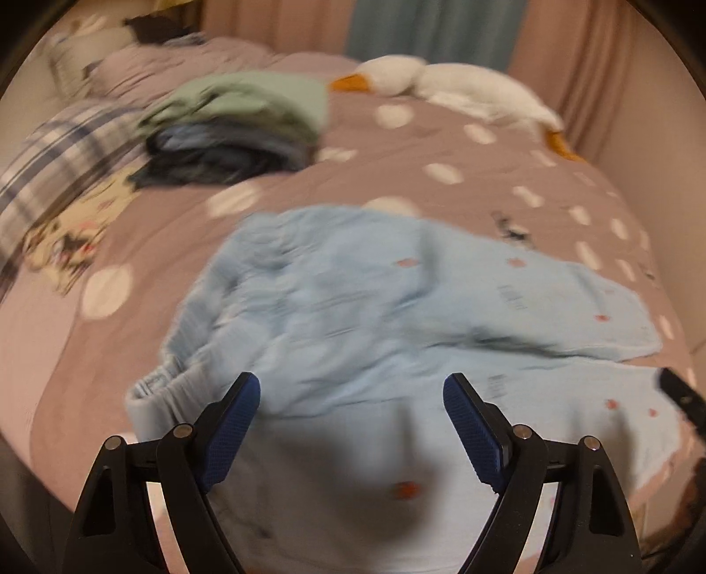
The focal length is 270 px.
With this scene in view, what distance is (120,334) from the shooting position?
18.0 centimetres

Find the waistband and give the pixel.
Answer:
(149, 389)

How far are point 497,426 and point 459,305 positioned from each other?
0.524ft

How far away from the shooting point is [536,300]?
0.726 ft

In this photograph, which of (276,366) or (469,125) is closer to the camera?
(276,366)

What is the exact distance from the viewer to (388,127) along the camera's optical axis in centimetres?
47.9

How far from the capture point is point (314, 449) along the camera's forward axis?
157 mm

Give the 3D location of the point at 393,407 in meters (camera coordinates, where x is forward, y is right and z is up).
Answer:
(0.177, 0.029, -0.072)

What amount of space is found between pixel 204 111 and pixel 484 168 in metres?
0.522

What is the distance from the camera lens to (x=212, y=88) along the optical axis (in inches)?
10.29

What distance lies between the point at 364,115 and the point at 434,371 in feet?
1.739

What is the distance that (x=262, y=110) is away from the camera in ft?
1.022

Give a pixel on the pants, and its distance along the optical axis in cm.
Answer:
(353,287), 21.3 cm

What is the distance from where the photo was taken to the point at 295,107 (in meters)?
0.321

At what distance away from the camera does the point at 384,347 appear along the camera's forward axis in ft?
0.644

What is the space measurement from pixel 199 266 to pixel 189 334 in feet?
0.303

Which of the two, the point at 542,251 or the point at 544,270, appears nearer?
the point at 544,270

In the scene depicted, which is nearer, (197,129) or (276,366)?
(276,366)

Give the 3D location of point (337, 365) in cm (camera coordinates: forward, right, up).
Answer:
(17.9, -0.9, -4.2)
